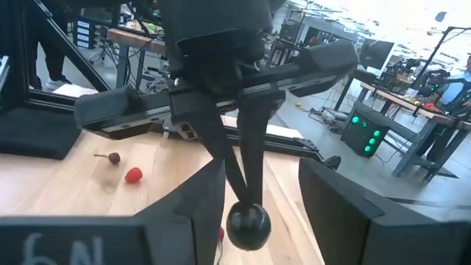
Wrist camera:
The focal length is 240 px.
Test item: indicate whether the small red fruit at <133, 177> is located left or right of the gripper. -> left
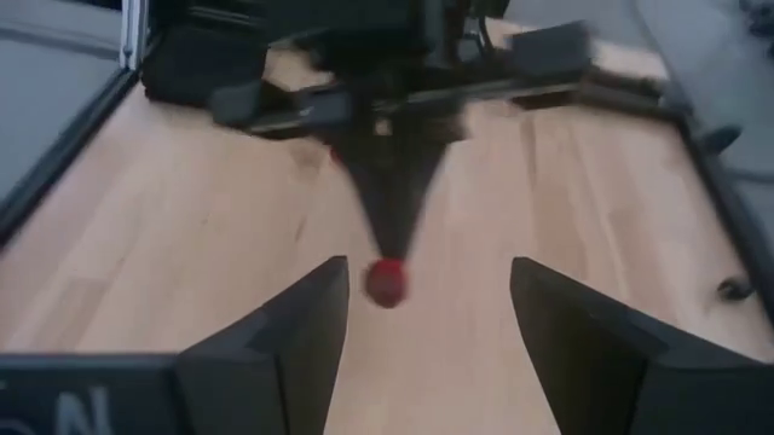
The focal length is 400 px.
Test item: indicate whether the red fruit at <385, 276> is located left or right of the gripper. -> left
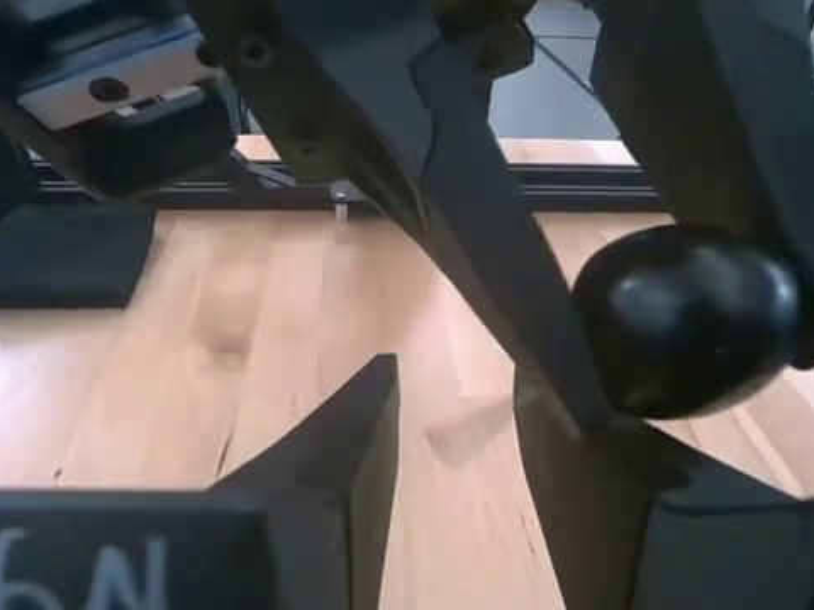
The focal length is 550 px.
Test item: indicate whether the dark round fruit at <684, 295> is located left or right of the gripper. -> right
